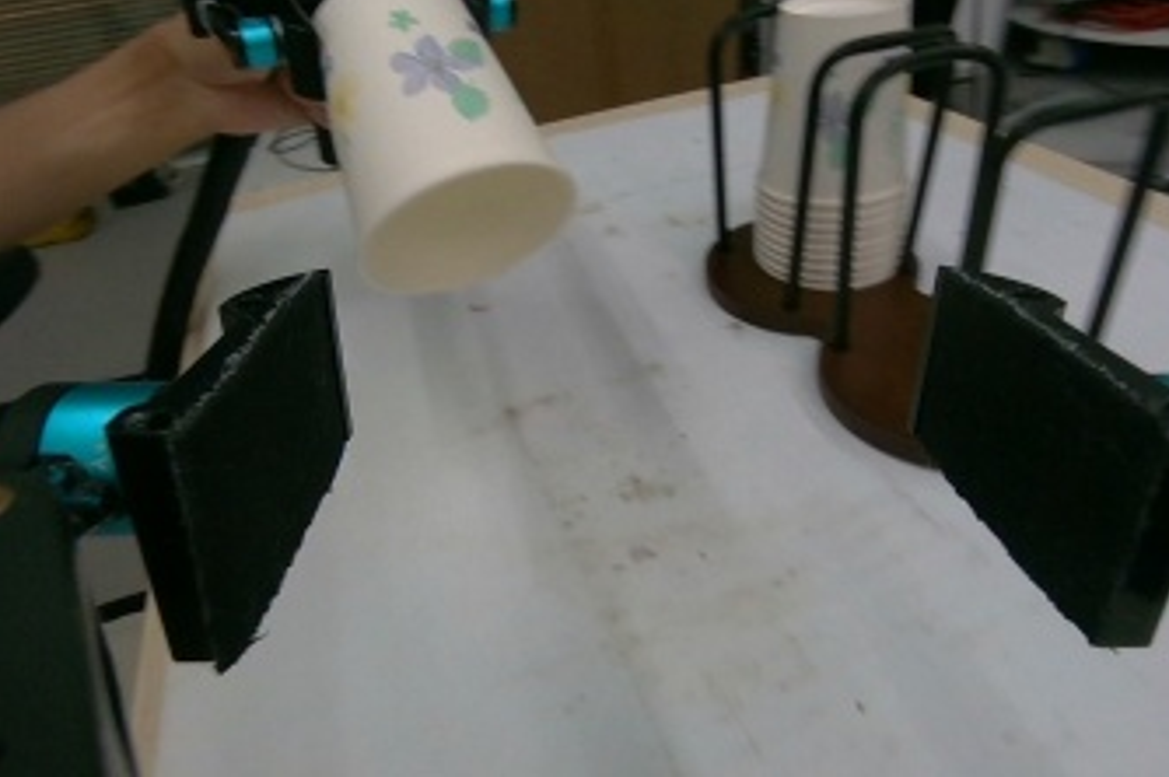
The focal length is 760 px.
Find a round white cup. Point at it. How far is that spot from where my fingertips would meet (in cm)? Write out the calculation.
Where the fingertips would meet: pixel (629, 400), depth ~ 11.2 cm
Round white cup: pixel (460, 190), depth ~ 20.4 cm
Forward = object depth - fingertip depth = 20.4 - 11.2 = 9.2 cm
Right of the fingertips ~ -3.8 cm
Down from the fingertips ~ -5.1 cm
Total distance = sqrt(forward**2 + right**2 + down**2) = sqrt(9.2**2 + (-3.8)**2 + (-5.1)**2) = 11.2 cm
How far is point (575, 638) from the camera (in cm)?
24.4
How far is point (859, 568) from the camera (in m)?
0.253
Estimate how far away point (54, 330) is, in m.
1.797
